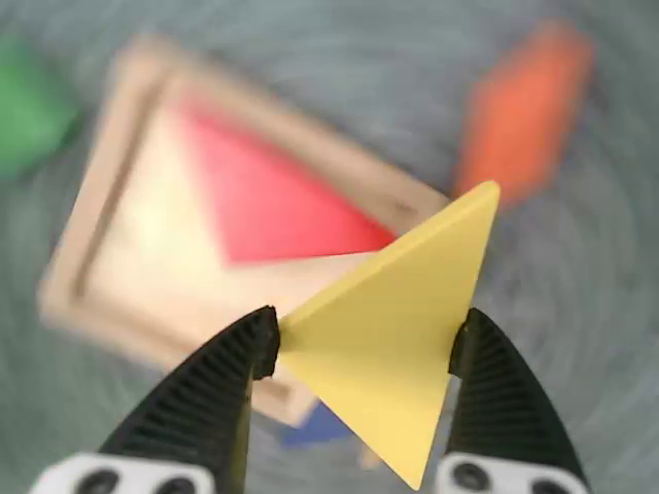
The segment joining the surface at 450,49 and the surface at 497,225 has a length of 7.1 centimeters.
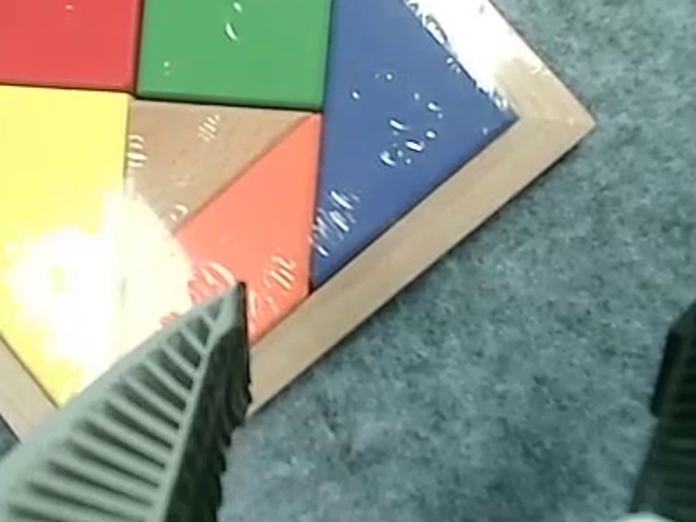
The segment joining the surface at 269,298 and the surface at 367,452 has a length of 4.3 centimeters.
